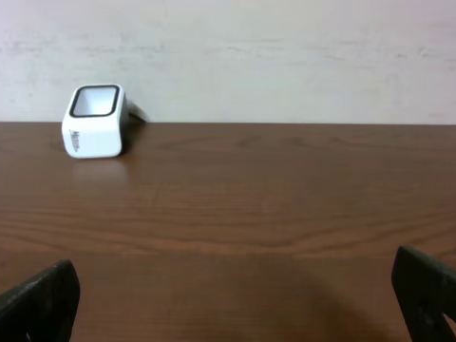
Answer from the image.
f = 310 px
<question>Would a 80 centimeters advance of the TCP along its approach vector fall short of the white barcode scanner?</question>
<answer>no</answer>
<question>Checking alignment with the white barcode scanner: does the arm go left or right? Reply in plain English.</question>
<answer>To center on the white barcode scanner, the arm must translate left.</answer>
